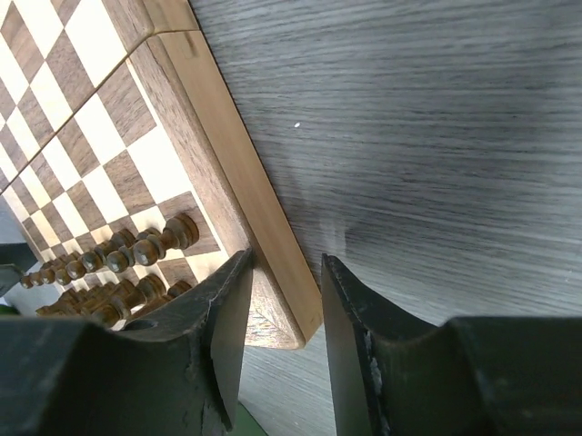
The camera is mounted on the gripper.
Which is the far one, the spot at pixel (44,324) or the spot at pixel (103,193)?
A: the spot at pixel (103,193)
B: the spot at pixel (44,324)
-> A
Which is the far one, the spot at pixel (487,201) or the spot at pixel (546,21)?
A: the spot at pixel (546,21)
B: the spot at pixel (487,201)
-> B
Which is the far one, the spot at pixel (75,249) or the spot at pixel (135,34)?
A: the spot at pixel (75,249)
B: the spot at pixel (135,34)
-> A
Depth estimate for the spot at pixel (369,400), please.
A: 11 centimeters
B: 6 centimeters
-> B
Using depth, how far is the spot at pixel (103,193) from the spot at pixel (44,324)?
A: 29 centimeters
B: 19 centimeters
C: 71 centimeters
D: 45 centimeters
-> B
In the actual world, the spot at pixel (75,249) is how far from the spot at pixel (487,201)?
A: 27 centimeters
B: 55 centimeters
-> A
